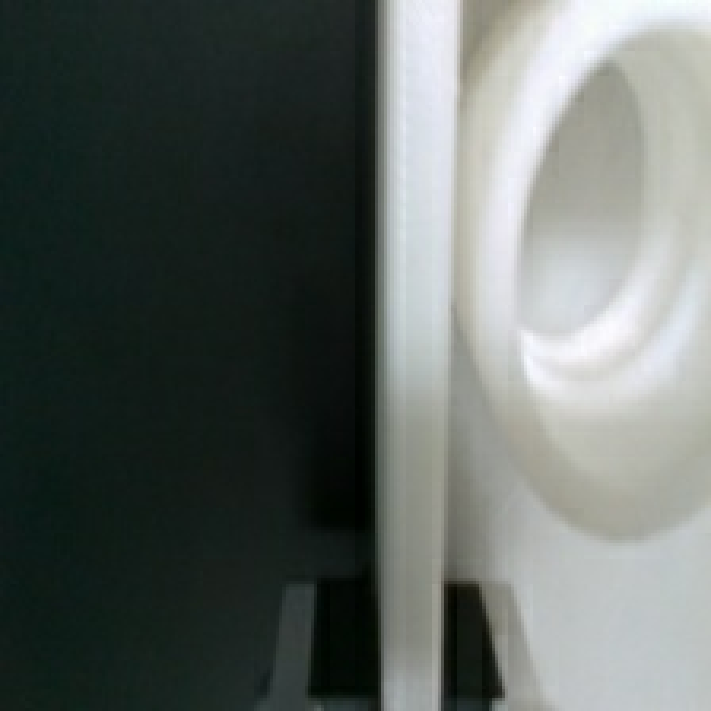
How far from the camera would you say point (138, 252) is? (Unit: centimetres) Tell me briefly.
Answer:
About 8.1 centimetres from the camera.
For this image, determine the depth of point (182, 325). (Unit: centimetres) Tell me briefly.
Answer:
Somewhere near 8.2 centimetres.
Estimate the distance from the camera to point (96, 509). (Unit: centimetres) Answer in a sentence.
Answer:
Its depth is about 8.8 centimetres.
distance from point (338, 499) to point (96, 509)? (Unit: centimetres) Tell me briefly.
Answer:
Around 4.2 centimetres, point to point.
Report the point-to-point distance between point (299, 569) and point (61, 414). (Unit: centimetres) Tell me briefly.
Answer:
Estimated: 4.3 centimetres.
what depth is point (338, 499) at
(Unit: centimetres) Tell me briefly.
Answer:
8.8 centimetres.
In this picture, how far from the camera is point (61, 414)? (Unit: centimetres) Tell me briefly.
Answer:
Maybe 8.6 centimetres.
